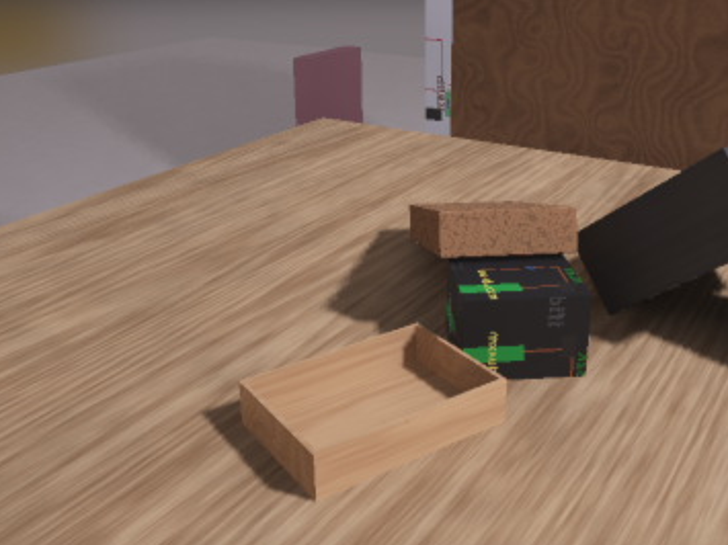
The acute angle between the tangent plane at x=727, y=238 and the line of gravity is 0 deg.
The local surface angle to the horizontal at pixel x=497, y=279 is 0 deg.
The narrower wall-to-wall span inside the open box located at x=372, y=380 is 5.1 cm.
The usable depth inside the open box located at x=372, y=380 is 1.6 cm.
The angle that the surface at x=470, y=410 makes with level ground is 90 deg.
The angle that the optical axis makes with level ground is 24 deg.
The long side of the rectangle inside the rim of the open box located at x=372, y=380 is 7.5 cm.
